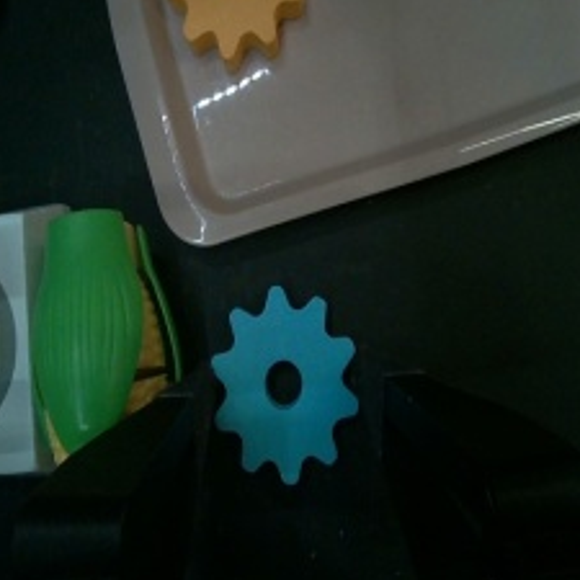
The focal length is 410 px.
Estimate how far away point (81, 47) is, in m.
0.15
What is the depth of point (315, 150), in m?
0.15
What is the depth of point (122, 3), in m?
0.14
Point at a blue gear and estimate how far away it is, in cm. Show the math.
Location: (287, 436)
Edge pixels: (229, 388), (342, 382)
Size in pixels = sqrt((342 - 229)^2 + (388 - 382)^2) = 113 px
Actual size: about 4.0 cm
Depth = focal length * actual size / size in pixels = 410 * 4.0 / 113 = 14.5 cm
